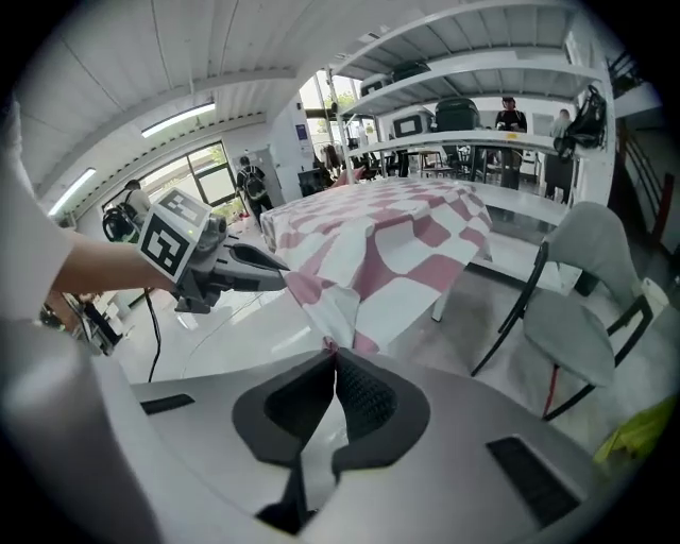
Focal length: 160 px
Pick the nearer of the spot at pixel 233,339 and the spot at pixel 250,223. spot at pixel 233,339
Range to the spot at pixel 298,321, in millimeters? Leave out the unit. 1291
what depth is the spot at pixel 472,311 at
Give it in millimeters. Leave out the unit. 883
Please compute the straight-line distance between the spot at pixel 250,223 and the spot at pixel 488,285. Give it in millimeters. Leave out the unit. 4310
